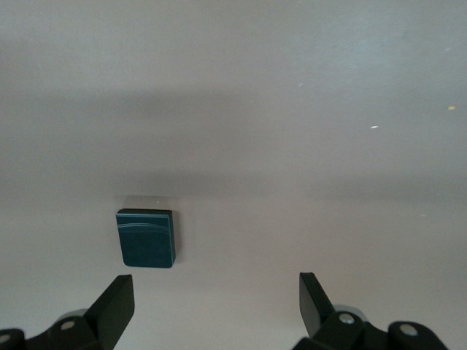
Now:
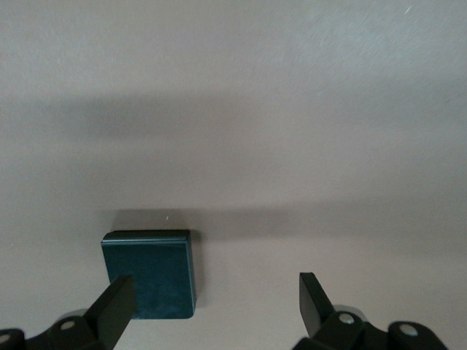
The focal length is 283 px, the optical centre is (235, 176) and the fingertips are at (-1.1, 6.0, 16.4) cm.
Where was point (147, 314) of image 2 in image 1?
[140, 263]
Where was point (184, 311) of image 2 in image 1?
[166, 263]
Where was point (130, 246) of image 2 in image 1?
[134, 217]
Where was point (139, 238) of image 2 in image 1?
[140, 213]
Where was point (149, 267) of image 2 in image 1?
[145, 231]
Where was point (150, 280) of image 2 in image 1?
[145, 240]
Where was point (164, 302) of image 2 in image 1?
[153, 255]
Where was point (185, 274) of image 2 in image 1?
[168, 238]
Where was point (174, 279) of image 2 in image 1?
[160, 241]
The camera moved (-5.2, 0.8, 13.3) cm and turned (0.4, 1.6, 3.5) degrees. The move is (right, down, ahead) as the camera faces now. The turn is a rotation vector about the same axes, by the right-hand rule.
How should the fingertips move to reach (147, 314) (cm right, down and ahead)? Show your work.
Same point in image 1: (140, 263)
Lens distortion: small
With the camera's turn undone = (140, 263) rotated by (-0.4, -1.6, -3.5) degrees = (137, 272)
Disparity in y = 272 - 314 = -42 px
Pixels from centre = 272 - 176 = 96 px
Depth = (focal length * move down - pixels from centre * move ahead) / disparity = (283 * 0.8 - 96 * 13.3) / (-42) = (226.4 - 1276.8) / (-42) = -1050.4 / (-42) = 25.0 cm
Right of the camera: about -7.8 cm
Down from the camera: about 12.4 cm
Offset = (right, down, depth) - fingertips = (-7.8, 12.4, 25.0) - (-1.1, 6.0, 16.4) = (-6.7, 6.4, 8.6) cm
Between the fingers? no
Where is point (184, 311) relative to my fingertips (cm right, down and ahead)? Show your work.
Same point in image 1: (166, 263)
Lens distortion: small
With the camera's turn undone = (166, 263) rotated by (-0.4, -1.6, -3.5) degrees = (163, 270)
Disparity in y = 270 - 311 = -41 px
Pixels from centre = 270 - 176 = 94 px
Depth = (focal length * move down - pixels from centre * move ahead) / disparity = (283 * 0.8 - 94 * 13.3) / (-41) = (226.4 - 1250.2) / (-41) = -1023.8 / (-41) = 25.0 cm
Right of the camera = (x - centre x) * depth / focal length = (184 - 235) * 25.0 / 283 = -4.5 cm
Down from the camera = (y - centre y) * depth / focal length = (311 - 176) * 25.0 / 283 = 11.9 cm
Offset = (right, down, depth) - fingertips = (-4.5, 11.9, 25.0) - (-1.1, 6.0, 16.4) = (-3.4, 5.9, 8.6) cm
Between the fingers? no
